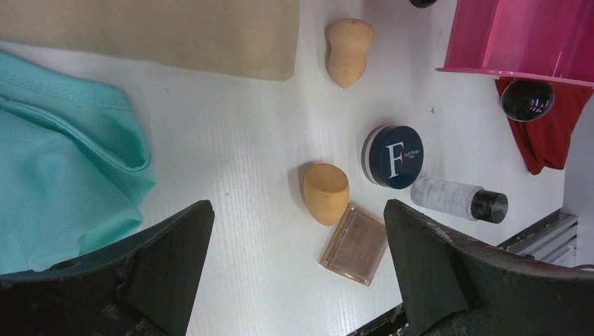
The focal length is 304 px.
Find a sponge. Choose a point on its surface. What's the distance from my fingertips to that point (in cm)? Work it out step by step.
Where the fingertips would meet: at (297, 206), depth: about 14.9 cm
Sponge: at (326, 192), depth: about 24.4 cm
Forward = object depth - fingertip depth = 24.4 - 14.9 = 9.5 cm
Right of the fingertips: about 2.2 cm
Down from the fingertips: about 0.1 cm
Total distance = sqrt(forward^2 + right^2 + down^2) = sqrt(9.5^2 + 2.2^2 + 0.1^2) = 9.8 cm
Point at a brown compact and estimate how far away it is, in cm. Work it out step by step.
Position in the image: (355, 244)
Edge pixels: (343, 276), (371, 216)
Span in the image = sqrt((371 - 343)^2 + (276 - 216)^2) = 66 px
Actual span: about 6.6 cm
Distance = focal length * actual span / span in the image = 304 * 6.6 / 66 = 30.4 cm
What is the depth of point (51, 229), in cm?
15.3
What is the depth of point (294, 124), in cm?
26.2
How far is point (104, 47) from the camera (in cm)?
17.6
